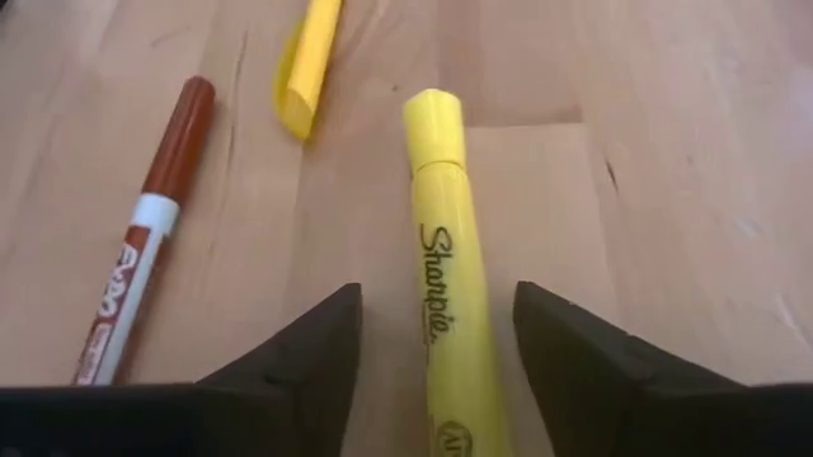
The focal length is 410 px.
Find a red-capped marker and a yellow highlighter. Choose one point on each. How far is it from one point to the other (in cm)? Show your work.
Red-capped marker: pixel (145, 235), depth ≈ 11.9 cm
Yellow highlighter: pixel (443, 265), depth ≈ 9.9 cm
Difference across the image ≈ 8.5 cm
Depth difference = 11.9 - 9.9 = 2.0 cm
Total distance = √(difference across the image² + depth difference²) = √(8.5² + 2.0²) = 8.7 cm
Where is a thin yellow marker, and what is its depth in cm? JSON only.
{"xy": [309, 64], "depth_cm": 13.8}
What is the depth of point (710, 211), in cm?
11.7
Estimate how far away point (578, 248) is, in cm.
11.6
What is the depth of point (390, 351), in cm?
10.9
